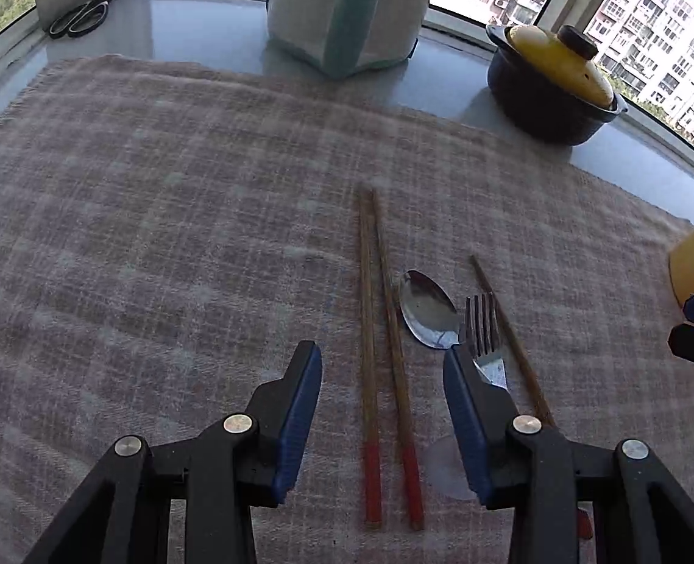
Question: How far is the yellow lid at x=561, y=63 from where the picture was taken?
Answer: Close to 0.284 metres.

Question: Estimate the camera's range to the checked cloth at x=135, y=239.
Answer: It's roughly 0.208 metres from the lens.

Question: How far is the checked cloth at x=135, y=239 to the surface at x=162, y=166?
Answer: I get 0.062 metres.

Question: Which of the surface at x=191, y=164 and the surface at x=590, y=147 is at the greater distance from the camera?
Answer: The surface at x=590, y=147 is the farther one.

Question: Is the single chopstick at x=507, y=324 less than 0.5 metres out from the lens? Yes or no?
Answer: yes

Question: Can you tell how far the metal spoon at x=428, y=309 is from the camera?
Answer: Approximately 0.222 metres.

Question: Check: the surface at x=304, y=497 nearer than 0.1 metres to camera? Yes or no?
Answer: no

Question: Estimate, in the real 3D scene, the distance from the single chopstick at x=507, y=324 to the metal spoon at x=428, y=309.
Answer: Straight line: 0.059 metres.

